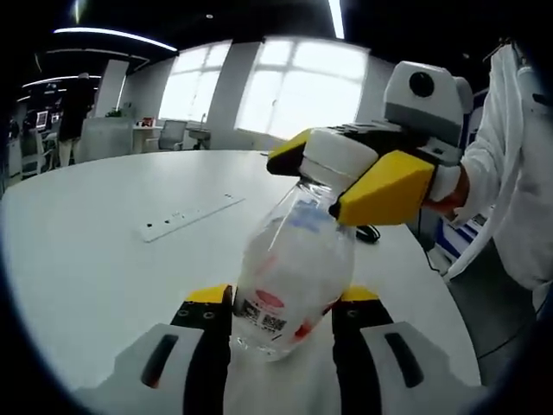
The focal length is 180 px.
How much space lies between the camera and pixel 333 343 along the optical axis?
14.7cm

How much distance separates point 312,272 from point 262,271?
2.0cm

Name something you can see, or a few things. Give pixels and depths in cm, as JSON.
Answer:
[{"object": "bottle", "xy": [294, 272], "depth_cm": 6.8}]

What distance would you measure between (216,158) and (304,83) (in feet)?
6.877

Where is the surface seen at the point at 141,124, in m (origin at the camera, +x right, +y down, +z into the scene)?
(-2.511, -1.444, 2.280)

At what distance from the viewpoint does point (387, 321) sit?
0.061m

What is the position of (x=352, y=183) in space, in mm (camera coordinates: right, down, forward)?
(25, -8, 61)

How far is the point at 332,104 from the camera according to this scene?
7.003ft

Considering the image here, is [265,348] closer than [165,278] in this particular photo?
Yes

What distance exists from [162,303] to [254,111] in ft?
9.343

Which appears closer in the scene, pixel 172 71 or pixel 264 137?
pixel 264 137

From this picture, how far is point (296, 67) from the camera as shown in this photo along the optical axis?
6.978ft

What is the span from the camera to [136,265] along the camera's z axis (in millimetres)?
162

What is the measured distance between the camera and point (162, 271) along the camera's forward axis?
6.87 inches

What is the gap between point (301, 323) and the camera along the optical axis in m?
0.077

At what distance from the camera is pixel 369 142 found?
4.33 inches

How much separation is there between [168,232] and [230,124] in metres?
2.802

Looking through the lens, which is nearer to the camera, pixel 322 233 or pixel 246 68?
pixel 322 233
